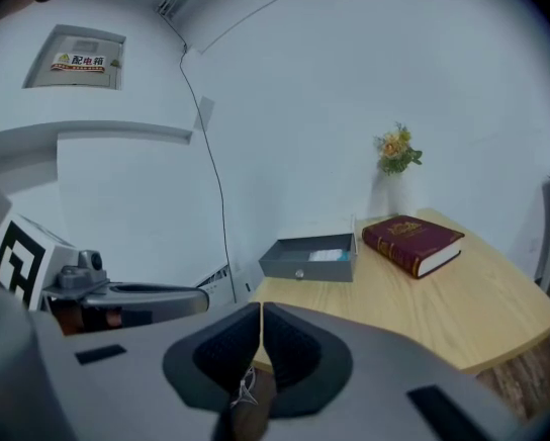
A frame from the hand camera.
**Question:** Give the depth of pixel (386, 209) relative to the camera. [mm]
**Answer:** 568 mm from the camera.

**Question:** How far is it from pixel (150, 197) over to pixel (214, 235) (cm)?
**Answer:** It's about 41.5 cm.

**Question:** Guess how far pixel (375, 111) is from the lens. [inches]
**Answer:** 19.4 in.

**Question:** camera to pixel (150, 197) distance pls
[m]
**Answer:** Around 0.542 m.

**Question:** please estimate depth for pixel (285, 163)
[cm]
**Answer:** Approximately 69.0 cm.

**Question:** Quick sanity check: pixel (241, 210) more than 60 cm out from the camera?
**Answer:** Yep.

